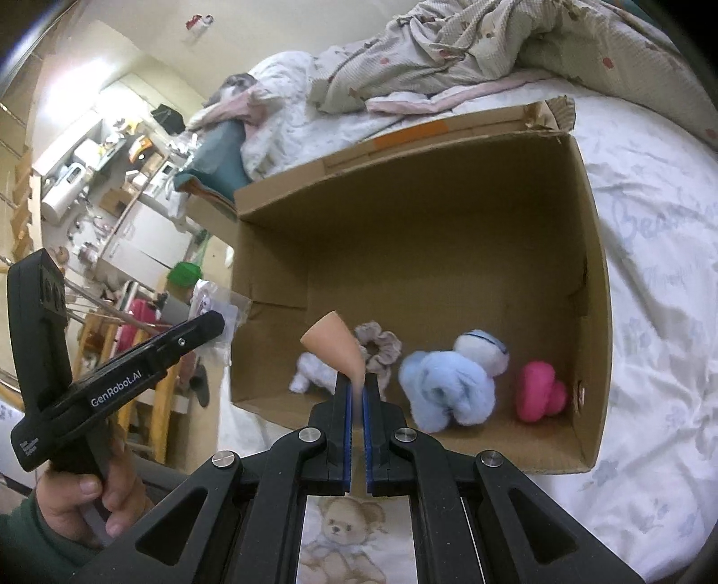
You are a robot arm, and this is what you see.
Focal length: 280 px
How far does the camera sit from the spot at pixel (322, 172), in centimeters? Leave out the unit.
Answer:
36.2
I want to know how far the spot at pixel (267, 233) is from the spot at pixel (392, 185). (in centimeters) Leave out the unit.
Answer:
14.8
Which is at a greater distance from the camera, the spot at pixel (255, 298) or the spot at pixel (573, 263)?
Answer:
spot at pixel (255, 298)
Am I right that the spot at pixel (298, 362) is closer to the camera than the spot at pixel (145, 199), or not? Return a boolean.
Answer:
true
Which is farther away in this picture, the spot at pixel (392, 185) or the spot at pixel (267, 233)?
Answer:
spot at pixel (267, 233)
